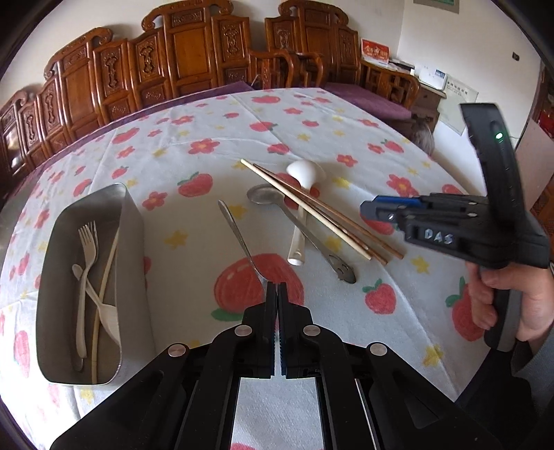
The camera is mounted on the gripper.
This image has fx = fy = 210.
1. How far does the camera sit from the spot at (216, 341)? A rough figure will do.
3 in.
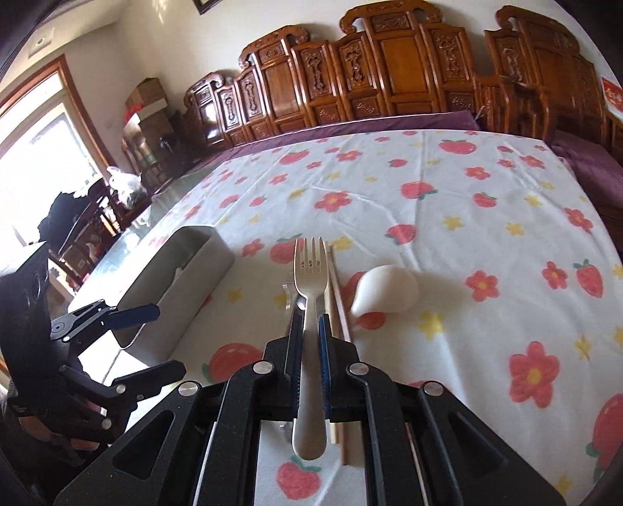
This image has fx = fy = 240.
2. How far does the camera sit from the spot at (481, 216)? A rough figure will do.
9 in.
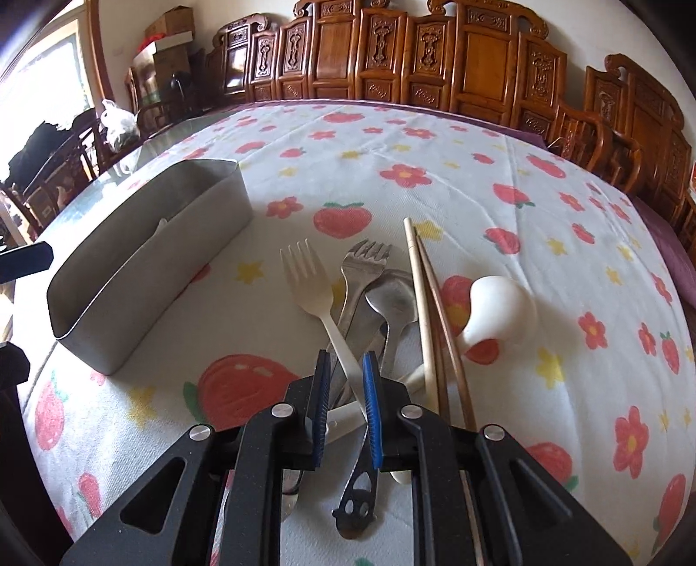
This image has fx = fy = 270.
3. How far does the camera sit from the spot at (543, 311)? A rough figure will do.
6 in.
